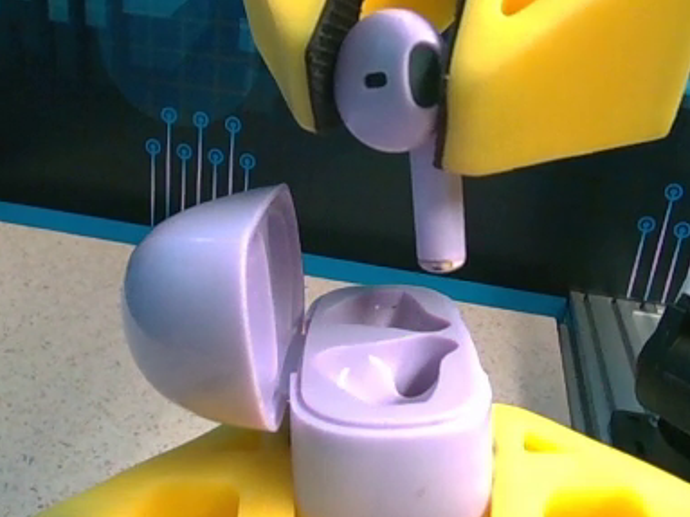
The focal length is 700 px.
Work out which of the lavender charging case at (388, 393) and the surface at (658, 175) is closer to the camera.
The lavender charging case at (388, 393) is in front.
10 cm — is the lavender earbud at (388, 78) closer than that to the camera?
yes
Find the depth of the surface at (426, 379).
7.3 cm or so.
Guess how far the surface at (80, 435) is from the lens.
Looks like 49.7 cm.
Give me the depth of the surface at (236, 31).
Maybe 71.0 cm.
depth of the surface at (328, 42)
7.4 cm or so.
